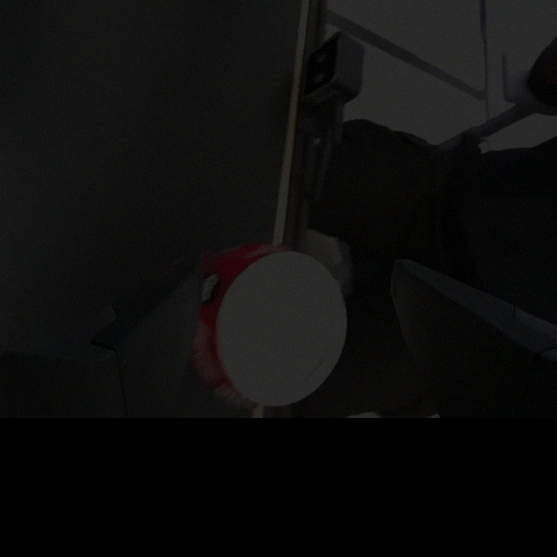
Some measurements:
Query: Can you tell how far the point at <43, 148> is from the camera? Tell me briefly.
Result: Approximately 24 cm.
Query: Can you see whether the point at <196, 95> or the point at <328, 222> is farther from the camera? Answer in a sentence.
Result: The point at <328, 222> is further away.
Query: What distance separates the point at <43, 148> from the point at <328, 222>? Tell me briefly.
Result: Just about 24 cm.
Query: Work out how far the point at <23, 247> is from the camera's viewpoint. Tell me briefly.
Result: Depth: 22 cm.
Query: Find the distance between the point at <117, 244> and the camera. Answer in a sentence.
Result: The point at <117, 244> sits about 25 cm away.
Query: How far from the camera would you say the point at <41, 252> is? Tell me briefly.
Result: 23 cm, roughly.
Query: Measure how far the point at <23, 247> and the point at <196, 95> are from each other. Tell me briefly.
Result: Estimated: 17 cm.
